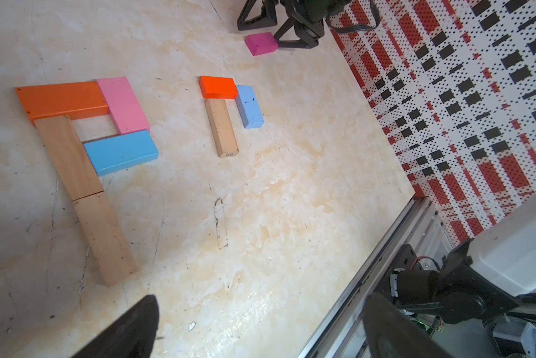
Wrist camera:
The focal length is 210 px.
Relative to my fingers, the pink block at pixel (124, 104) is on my left.
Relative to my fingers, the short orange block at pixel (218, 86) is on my left.
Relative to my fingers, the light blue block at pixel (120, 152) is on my left.
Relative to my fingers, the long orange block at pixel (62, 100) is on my left.
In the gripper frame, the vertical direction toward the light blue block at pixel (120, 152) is up.
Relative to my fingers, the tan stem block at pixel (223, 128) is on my left.
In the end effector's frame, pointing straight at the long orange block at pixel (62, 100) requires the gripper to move up.
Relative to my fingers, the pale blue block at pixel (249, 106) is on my left.
